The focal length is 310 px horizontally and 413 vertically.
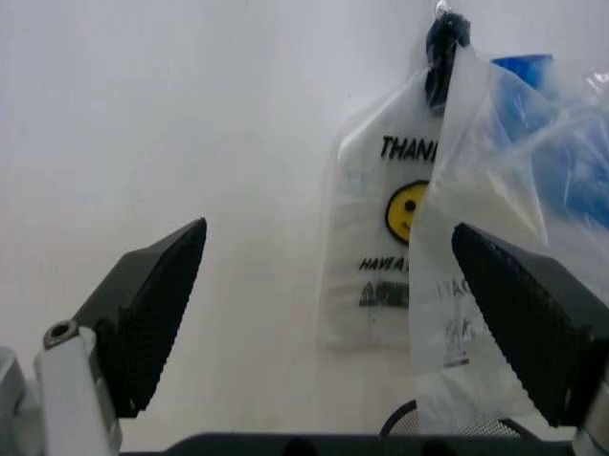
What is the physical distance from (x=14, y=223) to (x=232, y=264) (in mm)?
334

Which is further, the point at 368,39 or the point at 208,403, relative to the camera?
the point at 208,403

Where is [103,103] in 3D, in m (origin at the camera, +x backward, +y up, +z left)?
(-0.449, 0.136, 0.293)

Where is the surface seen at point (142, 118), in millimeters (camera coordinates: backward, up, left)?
(-458, 123, 241)

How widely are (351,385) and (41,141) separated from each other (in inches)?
23.35

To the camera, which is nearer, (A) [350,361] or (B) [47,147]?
(B) [47,147]

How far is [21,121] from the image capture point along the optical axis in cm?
44.4

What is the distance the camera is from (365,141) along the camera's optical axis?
18.59 inches

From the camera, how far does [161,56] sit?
44.3 centimetres

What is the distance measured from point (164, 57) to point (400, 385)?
58.9cm

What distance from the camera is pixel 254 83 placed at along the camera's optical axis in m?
0.462

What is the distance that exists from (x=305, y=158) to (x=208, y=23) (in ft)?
0.661

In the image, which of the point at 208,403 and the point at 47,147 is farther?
the point at 208,403

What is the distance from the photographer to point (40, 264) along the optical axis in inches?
19.33

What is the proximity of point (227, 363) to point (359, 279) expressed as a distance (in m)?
0.262

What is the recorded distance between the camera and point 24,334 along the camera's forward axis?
1.682ft

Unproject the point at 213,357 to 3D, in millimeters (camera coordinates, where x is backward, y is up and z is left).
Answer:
(-552, -173, 163)

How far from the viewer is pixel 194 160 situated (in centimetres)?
47.8

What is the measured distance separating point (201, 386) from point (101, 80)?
1.342ft

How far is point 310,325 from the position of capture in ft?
1.824

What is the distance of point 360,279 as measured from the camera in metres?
0.529
